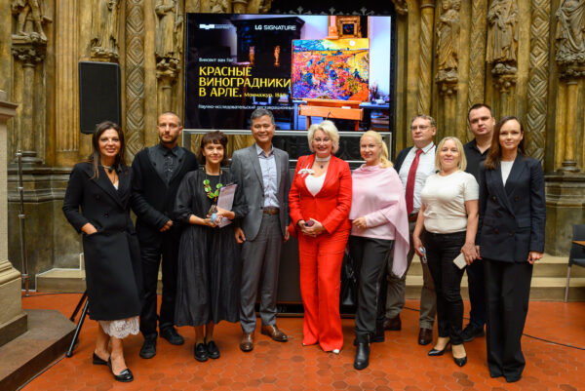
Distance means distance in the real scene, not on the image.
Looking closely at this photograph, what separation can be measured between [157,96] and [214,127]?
4.47 feet

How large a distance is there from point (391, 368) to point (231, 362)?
129 cm

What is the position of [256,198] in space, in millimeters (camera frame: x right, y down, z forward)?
(-315, 26, 3723)

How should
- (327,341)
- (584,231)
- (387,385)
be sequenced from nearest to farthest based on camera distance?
(387,385) < (327,341) < (584,231)

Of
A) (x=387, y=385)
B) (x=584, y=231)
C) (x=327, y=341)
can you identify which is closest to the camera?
(x=387, y=385)

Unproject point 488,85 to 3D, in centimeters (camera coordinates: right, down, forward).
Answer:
(307, -172, 656)

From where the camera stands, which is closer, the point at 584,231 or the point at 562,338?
the point at 562,338

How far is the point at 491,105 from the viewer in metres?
6.56

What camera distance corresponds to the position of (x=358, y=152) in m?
4.91

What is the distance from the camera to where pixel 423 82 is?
6.84m

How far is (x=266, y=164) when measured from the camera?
12.5ft

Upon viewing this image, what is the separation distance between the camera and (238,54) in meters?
5.82

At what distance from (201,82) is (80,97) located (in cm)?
219

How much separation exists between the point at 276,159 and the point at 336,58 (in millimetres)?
2782

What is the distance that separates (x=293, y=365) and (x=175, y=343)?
1.12 metres

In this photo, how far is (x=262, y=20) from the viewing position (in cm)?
589

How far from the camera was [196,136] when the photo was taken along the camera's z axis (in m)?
6.38

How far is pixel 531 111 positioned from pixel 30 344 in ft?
22.4

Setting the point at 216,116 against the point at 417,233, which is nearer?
the point at 417,233

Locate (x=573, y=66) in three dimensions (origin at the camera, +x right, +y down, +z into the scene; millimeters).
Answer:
(3909, -1789, 5844)

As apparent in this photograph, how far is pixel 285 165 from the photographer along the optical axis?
388cm

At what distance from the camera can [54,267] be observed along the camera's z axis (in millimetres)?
5742

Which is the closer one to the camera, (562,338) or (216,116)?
(562,338)
